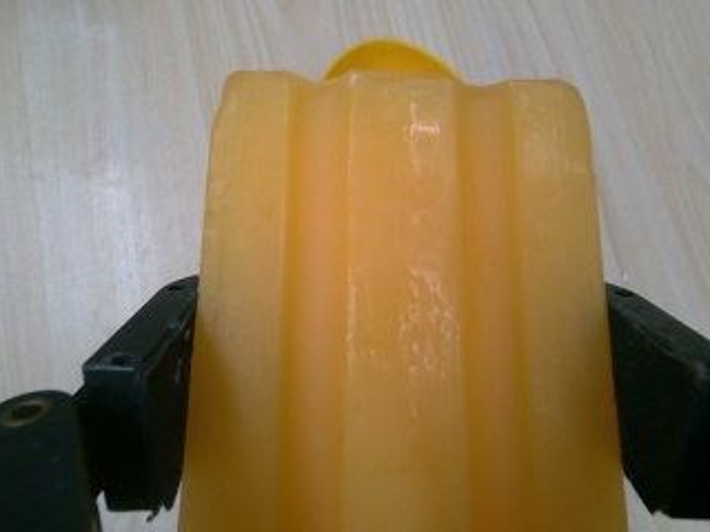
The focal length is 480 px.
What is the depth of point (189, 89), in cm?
24.3
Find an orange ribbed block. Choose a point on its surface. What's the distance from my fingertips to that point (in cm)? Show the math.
Where the fingertips would meet: at (381, 293), depth ≈ 11.2 cm
Orange ribbed block: at (404, 406), depth ≈ 7.3 cm
Ahead = object depth − fingertip depth = 7.3 − 11.2 = -3.9 cm
Right of the fingertips ≈ 0.1 cm
Down from the fingertips ≈ 1.5 cm
Total distance = √(ahead² + right² + down²) = √((-3.9)² + 0.1² + 1.5²) = 4.2 cm
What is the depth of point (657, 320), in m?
0.074
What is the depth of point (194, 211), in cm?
22.9
